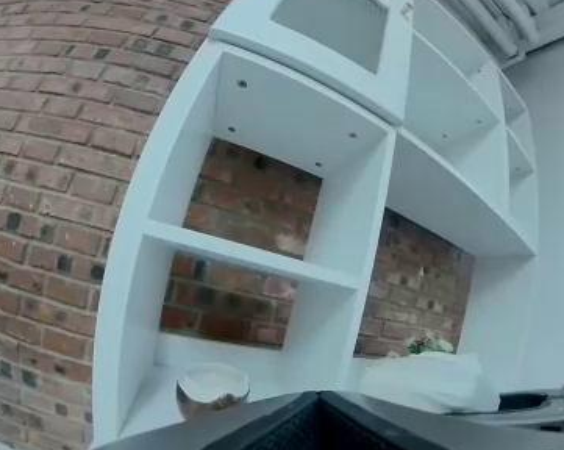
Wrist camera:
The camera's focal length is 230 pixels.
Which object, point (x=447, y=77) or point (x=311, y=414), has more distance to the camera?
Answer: point (x=447, y=77)
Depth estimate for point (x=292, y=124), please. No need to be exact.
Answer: 39 centimeters
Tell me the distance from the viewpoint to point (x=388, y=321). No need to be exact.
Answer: 65 centimeters
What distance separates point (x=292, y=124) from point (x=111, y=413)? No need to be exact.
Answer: 46 centimeters
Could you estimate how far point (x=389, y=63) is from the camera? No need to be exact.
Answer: 35 centimeters
